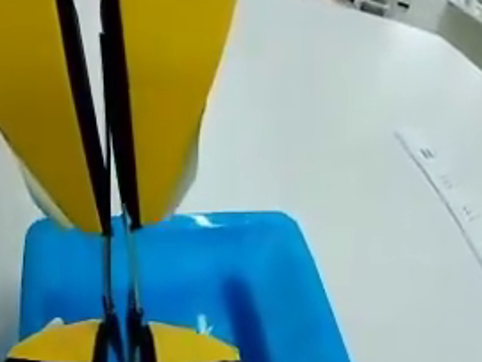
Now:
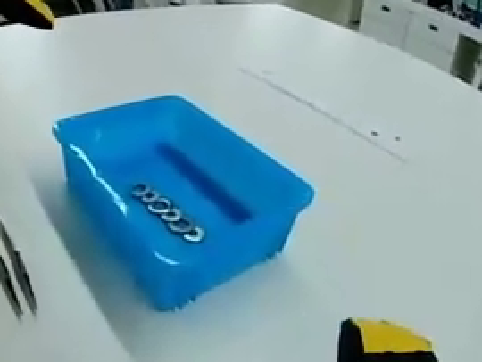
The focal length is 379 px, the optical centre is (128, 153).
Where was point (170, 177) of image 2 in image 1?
hidden
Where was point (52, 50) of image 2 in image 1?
hidden
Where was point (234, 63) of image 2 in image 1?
[389, 120]
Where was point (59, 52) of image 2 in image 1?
hidden
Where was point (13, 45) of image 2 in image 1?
hidden
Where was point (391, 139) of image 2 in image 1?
out of view
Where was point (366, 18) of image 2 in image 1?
out of view
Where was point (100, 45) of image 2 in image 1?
hidden
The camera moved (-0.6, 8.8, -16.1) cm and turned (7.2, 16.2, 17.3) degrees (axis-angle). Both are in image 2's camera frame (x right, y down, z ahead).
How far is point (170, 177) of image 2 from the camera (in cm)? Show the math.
Same point in image 1: hidden, so can't triangulate
Depth ≈ 32.0 cm
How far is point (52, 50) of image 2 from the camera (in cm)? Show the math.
Same point in image 1: hidden, so can't triangulate
Depth ≈ 62.7 cm
